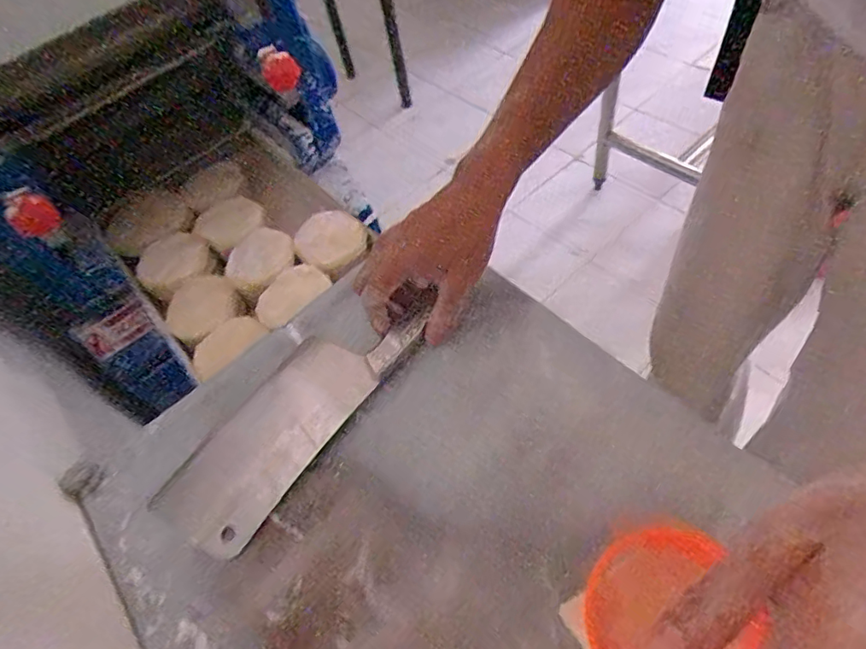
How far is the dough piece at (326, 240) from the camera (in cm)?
56.9
